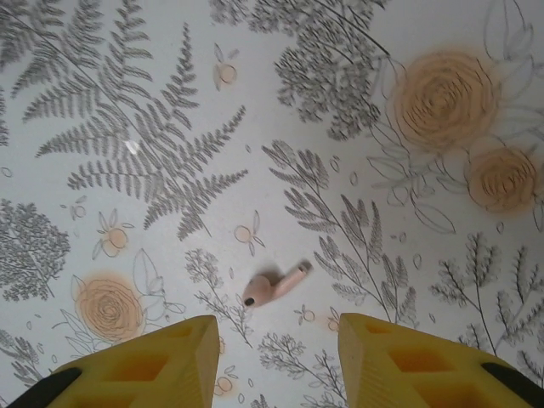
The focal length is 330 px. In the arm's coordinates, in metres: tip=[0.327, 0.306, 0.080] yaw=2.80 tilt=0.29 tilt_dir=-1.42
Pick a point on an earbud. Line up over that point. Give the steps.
Earbud: pixel (259, 292)
Where the gripper would land: (296, 252)
Gap right in the picture ~ -0.017 m
Gap up in the picture ~ -0.018 m
Picture right, in the arm's axes = (cos(yaw), sin(yaw)) = (cos(2.80), sin(2.80)) = (-0.942, 0.335)
Picture up, in the arm's axes = (-sin(yaw), cos(yaw)) = (-0.335, -0.942)
Move = gap right * picture right + gap up * picture up = -0.017 * (-0.942, 0.335) + (-0.018) * (-0.335, -0.942) = (0.022, 0.011) m
Target = tip + move = (0.327, 0.306) + (0.022, 0.011) = (0.349, 0.317) m
Length of the move = sqrt(0.022**2 + 0.011**2) = 0.025 m
Lined up before moving (within 0.02 m)? 0.025 >= 0.02, so no
